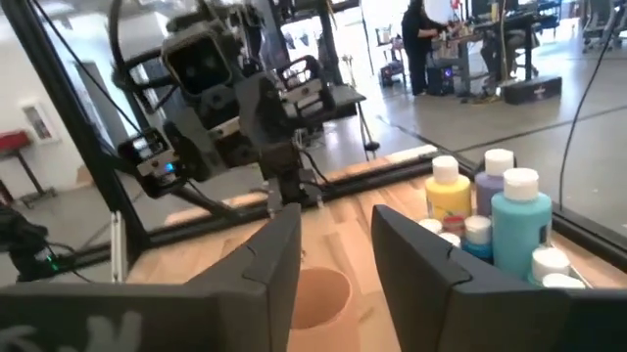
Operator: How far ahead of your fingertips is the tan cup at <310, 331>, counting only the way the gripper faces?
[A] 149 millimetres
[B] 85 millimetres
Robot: B
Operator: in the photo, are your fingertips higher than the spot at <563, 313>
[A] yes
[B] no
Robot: A
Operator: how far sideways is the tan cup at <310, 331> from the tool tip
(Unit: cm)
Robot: Left by 1.1 centimetres.
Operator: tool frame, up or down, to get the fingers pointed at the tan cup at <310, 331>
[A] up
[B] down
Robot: B
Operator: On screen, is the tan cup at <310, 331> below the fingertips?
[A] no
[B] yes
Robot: B
